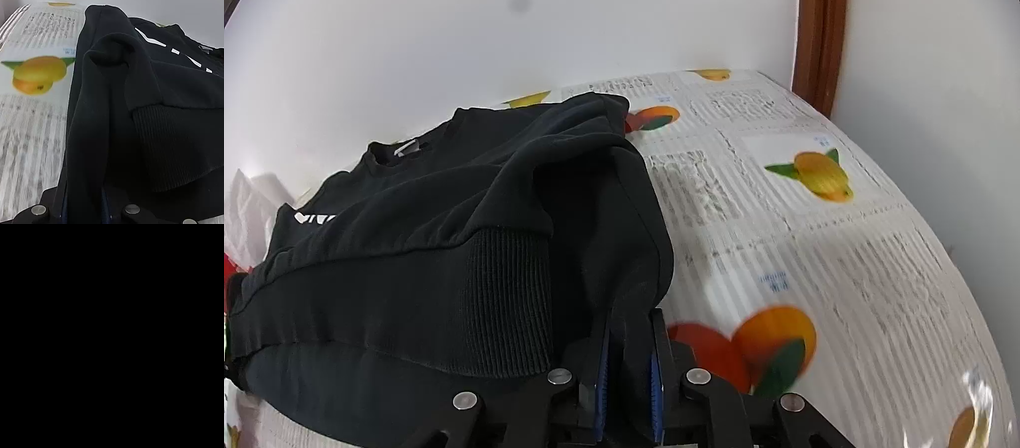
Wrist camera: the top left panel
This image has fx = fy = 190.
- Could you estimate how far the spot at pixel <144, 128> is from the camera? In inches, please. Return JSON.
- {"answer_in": 4.6}
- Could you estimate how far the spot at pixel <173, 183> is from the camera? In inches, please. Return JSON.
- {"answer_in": 4.3}
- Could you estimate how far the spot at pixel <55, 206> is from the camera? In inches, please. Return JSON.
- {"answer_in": 2.9}
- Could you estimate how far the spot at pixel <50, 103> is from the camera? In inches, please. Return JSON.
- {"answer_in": 6.4}
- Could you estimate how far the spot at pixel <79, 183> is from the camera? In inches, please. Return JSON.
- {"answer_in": 3.5}
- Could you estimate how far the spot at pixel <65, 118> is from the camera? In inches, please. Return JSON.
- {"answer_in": 6.2}
